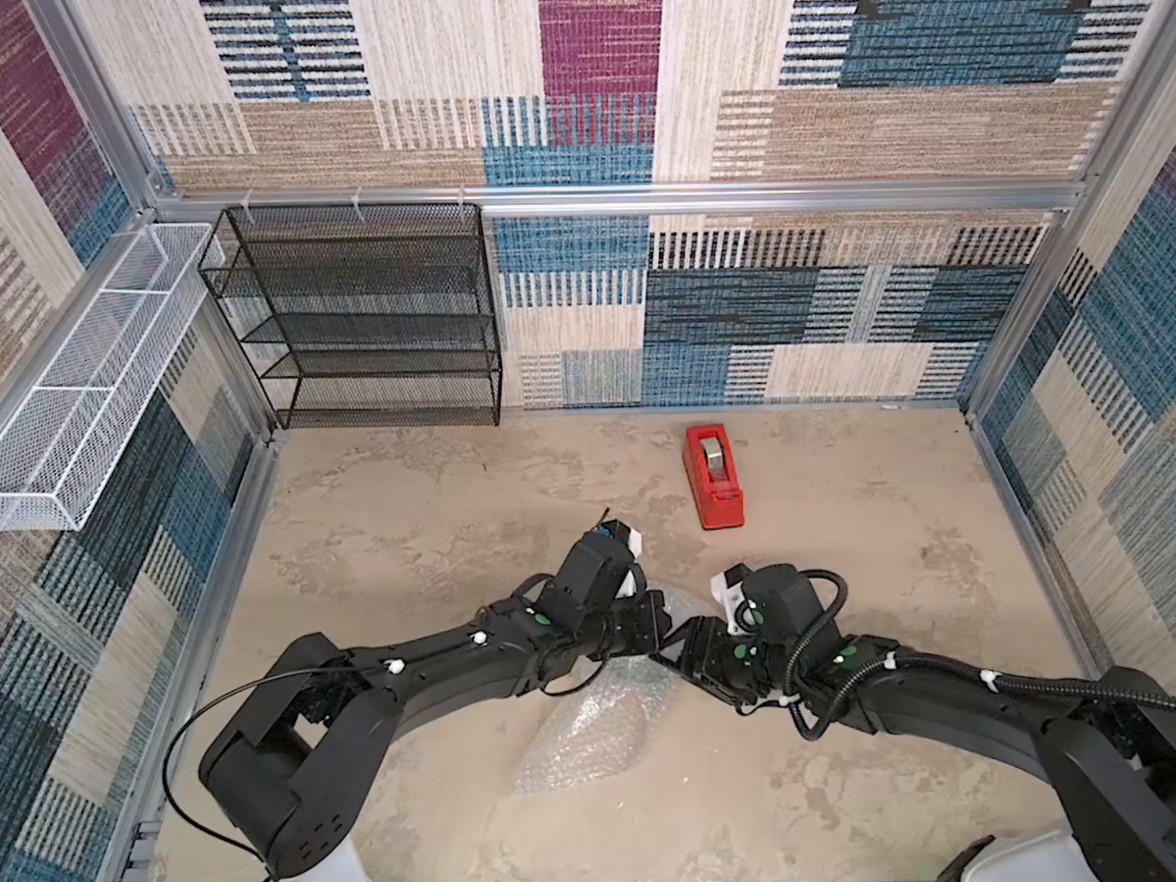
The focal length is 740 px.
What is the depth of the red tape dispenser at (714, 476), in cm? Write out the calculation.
Edges: (700, 423), (728, 530)
Real size ≈ 16.2 cm
Size in pixels = √((728 − 700)² + (530 − 423)²) = 111 px
Depth = focal length × real size ÷ size in pixels = 740 × 16.2 ÷ 111 = 108.0 cm
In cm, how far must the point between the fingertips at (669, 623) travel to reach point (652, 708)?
10.1
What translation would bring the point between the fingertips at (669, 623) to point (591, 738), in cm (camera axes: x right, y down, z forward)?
-9.3, 13.6, -0.4
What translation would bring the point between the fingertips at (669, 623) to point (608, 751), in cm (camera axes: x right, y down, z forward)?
-7.3, 14.8, -1.3
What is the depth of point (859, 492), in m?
1.125
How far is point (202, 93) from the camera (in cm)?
85.5
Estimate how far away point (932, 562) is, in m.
1.042
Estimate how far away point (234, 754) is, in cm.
47.9
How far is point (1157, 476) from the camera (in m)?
0.871
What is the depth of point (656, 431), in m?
1.206
